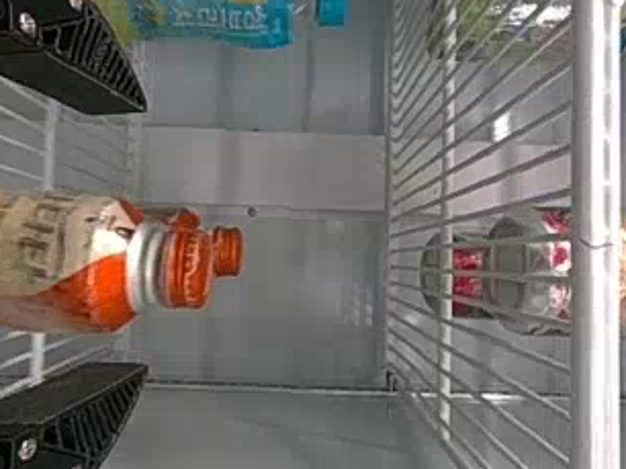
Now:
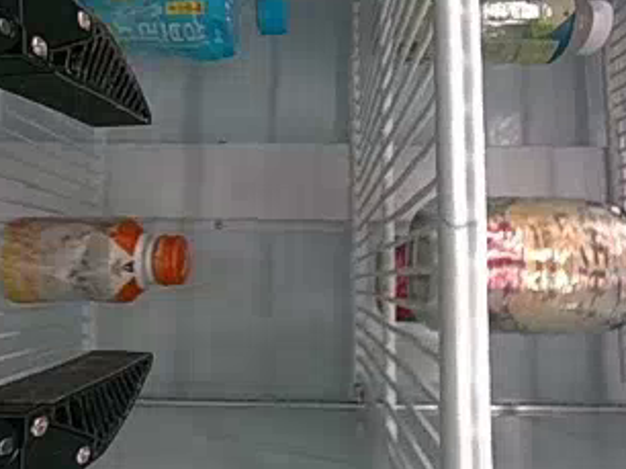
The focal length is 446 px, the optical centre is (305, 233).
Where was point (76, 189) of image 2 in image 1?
[111, 172]
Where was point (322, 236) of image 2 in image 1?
[355, 227]
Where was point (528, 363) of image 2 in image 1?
[548, 355]
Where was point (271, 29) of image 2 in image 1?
[329, 21]
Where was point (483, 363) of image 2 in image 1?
[614, 376]
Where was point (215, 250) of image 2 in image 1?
[249, 238]
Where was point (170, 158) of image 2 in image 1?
[205, 144]
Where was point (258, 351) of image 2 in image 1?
[290, 338]
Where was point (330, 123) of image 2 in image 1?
[365, 114]
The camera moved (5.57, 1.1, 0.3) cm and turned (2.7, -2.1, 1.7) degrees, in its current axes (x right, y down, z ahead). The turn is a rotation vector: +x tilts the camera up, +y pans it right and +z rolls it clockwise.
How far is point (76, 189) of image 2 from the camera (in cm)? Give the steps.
In image 1: (111, 172)
Lens distortion: small
With the camera's turn undone = (111, 172) rotated by (-2.7, 2.1, -1.7) degrees = (130, 199)
Disparity in x = 130 - 76 = 54 px
Pixels from centre = 130 - 305 = -175 px
Depth = (focal length * move right - pixels from centre * move ahead) / disparity = (446 * 5.57 - (-175) * 0.3) / 54 = (2484.22 - (-52.5)) / 54 = 2536.72 / 54 = 47.0 cm
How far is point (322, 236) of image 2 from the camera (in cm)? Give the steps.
In image 1: (355, 227)
Lens distortion: small
With the camera's turn undone = (355, 227) rotated by (-2.7, 2.1, -1.7) degrees = (372, 246)
Disparity in x = 372 - 322 = 50 px
Pixels from centre = 372 - 305 = 67 px
Depth = (focal length * move right - pixels from centre * move ahead) / disparity = (446 * 5.57 - 67 * 0.3) / 50 = (2484.22 - 20.1) / 50 = 2464.12 / 50 = 49.3 cm
